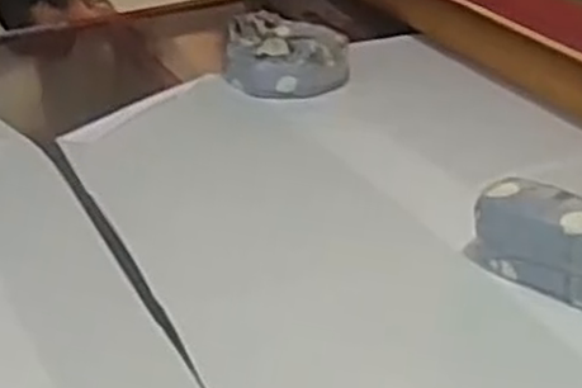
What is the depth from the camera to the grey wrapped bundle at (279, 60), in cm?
181.1
